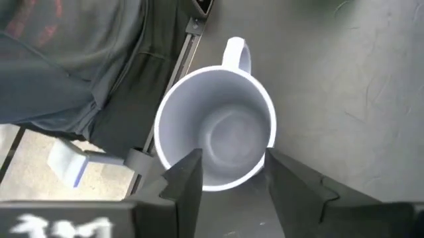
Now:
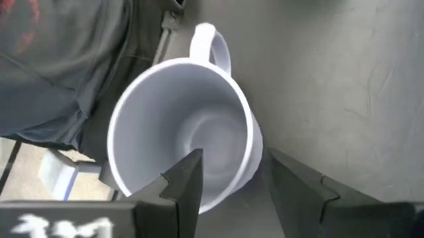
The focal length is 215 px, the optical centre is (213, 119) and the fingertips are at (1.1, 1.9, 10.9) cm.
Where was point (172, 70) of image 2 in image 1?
[206, 75]
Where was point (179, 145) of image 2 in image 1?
[200, 139]
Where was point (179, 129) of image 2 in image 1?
[201, 125]
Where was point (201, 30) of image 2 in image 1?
[232, 42]
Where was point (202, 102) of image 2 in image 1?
[224, 100]
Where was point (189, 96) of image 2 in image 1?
[216, 95]
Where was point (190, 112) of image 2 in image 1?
[213, 109]
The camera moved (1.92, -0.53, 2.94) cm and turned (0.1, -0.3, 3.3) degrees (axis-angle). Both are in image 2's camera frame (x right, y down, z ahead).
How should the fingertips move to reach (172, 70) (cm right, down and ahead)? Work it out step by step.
In image 1: (206, 75)
Lens distortion: small
With the camera's turn undone = (206, 75) rotated by (-0.1, 0.3, -3.3) degrees = (205, 76)
Shift in x = 205 − 172 = 33 px
Pixels from centre = 205 − 213 = -8 px
Depth = (focal length × move right − pixels from centre × move ahead) ÷ shift = (215 × 1.92 − (-8) × 2.94) ÷ 33 = (412.8 − (-23.52)) ÷ 33 = 436.32 ÷ 33 = 13.2 cm
Right of the camera = (x − centre x) × depth ÷ focal length = (172 − 213) × 13.2 ÷ 215 = -2.5 cm
Down from the camera = (y − centre y) × depth ÷ focal length = (70 − 119) × 13.2 ÷ 215 = -3.0 cm
From the fingertips = (right, down, depth) − fingertips = (-2.5, -3.0, 13.2) − (1.1, 1.9, 10.9) = (-3.6, -4.9, 2.3) cm
Between the fingers? no
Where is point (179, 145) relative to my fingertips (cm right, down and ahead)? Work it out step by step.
In image 1: (200, 139)
Lens distortion: small
With the camera's turn undone = (200, 139) rotated by (-0.1, 0.3, -3.3) degrees = (202, 140)
Shift in x = 202 − 179 = 23 px
Pixels from centre = 202 − 213 = -11 px
Depth = (focal length × move right − pixels from centre × move ahead) ÷ shift = (215 × 1.92 − (-11) × 2.94) ÷ 23 = (412.8 − (-32.34)) ÷ 23 = 445.14 ÷ 23 = 19.4 cm
Right of the camera = (x − centre x) × depth ÷ focal length = (179 − 213) × 19.4 ÷ 215 = -3.1 cm
Down from the camera = (y − centre y) × depth ÷ focal length = (145 − 119) × 19.4 ÷ 215 = 2.3 cm
From the fingertips = (right, down, depth) − fingertips = (-3.1, 2.3, 19.4) − (1.1, 1.9, 10.9) = (-4.2, 0.4, 8.5) cm
Between the fingers? no
